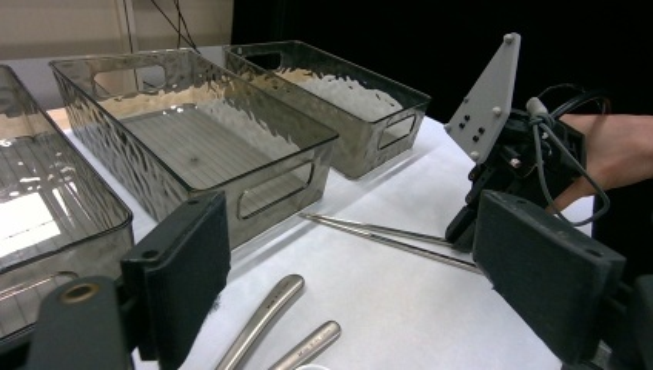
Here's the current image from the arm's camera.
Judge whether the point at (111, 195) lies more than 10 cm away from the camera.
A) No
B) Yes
B) Yes
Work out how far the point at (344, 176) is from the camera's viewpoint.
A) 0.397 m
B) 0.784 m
A) 0.397 m
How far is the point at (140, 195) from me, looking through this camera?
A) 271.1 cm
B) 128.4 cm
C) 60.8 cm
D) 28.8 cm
D) 28.8 cm
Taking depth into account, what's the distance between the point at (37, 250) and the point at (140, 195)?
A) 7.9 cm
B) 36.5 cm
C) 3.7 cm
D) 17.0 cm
A) 7.9 cm
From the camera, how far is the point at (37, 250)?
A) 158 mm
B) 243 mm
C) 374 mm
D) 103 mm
B) 243 mm
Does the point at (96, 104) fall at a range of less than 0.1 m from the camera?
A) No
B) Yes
A) No
